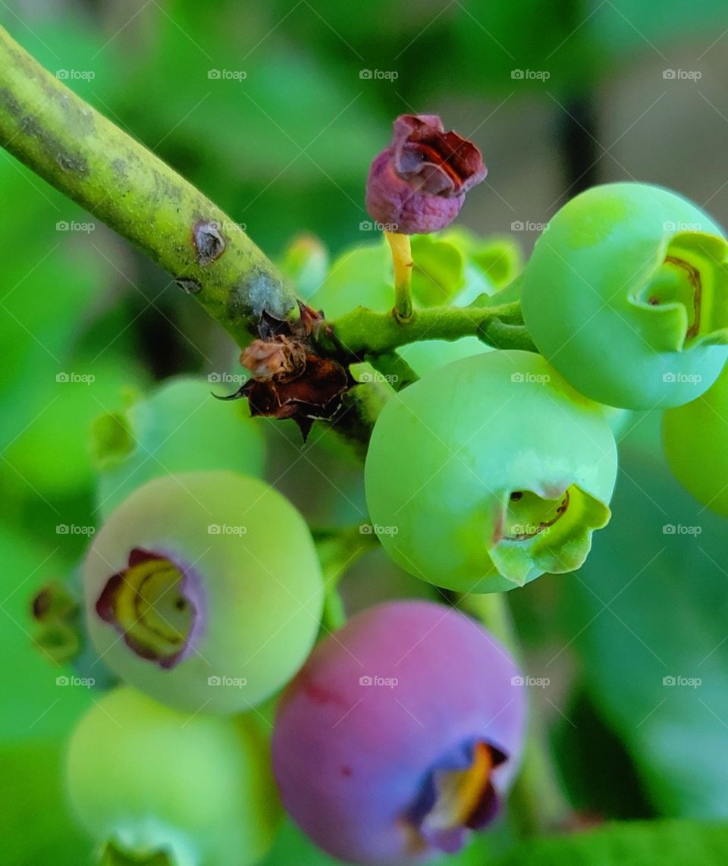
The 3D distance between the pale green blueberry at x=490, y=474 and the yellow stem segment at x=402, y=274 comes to 0.4 in.
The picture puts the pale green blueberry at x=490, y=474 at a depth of 1.9 in.
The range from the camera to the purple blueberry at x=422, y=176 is 1.9 in.
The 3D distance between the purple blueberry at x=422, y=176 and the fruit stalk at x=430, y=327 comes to 0.3 in.
